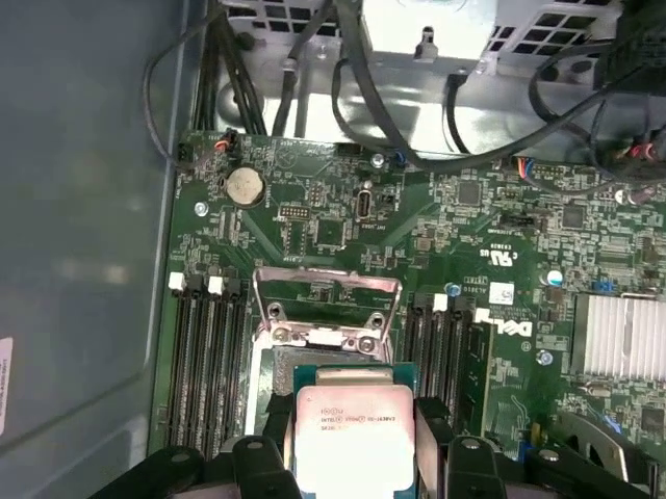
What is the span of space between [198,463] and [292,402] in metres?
0.047

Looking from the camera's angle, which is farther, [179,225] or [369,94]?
[179,225]

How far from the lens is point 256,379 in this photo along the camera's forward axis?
22.6 centimetres

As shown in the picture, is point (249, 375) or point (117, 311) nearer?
point (117, 311)

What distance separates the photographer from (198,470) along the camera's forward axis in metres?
0.096

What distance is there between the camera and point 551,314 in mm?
225

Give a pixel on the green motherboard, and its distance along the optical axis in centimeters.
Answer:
(343, 224), 22.9 centimeters

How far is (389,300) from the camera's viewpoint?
227 millimetres

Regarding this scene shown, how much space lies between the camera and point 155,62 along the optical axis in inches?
7.69

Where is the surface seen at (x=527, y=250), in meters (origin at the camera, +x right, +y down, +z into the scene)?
(0.108, -0.003, 0.227)

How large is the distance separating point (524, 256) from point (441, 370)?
78mm

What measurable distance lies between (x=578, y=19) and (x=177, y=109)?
212 millimetres

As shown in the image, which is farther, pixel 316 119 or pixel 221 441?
pixel 316 119

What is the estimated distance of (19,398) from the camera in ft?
0.436

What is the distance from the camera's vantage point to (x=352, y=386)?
14.5 centimetres

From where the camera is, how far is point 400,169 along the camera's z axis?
0.751ft

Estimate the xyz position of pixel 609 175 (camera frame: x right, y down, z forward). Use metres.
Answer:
(0.148, -0.043, 0.218)

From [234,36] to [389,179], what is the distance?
12.6cm
